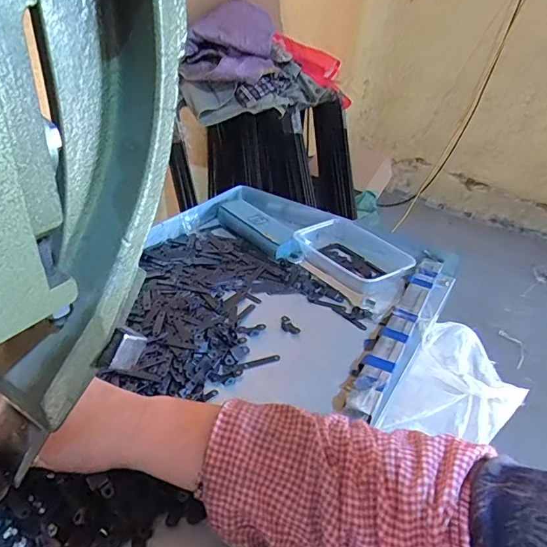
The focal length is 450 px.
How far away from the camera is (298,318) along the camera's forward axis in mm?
571

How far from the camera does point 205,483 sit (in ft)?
1.01

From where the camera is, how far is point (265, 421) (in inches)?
13.03

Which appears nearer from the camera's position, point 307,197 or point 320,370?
point 320,370

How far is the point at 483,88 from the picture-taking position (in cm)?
214.7

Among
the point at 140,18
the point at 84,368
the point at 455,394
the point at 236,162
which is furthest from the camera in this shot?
the point at 236,162

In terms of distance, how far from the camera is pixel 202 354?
0.49m

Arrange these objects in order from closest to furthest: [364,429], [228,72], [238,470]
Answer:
[238,470] → [364,429] → [228,72]

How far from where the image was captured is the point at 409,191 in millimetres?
2770

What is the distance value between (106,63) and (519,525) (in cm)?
32.8

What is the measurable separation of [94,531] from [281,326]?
297 millimetres

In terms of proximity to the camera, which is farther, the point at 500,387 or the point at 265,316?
the point at 500,387

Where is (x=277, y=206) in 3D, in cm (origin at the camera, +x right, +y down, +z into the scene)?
(0.7, -11.8, 80.2)

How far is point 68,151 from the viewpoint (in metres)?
0.21

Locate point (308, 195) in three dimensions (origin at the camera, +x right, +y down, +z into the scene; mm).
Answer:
(132, -293, 1722)

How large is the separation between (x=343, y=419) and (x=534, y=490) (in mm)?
126

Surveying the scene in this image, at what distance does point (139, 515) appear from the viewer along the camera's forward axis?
1.120ft

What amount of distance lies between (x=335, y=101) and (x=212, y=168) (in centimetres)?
54.3

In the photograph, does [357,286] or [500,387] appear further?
[500,387]

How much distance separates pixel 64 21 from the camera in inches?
7.34

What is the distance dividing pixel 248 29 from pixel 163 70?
1.29 m

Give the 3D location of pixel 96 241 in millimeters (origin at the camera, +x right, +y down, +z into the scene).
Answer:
(-89, -16, 225)

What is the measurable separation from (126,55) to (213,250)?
477mm
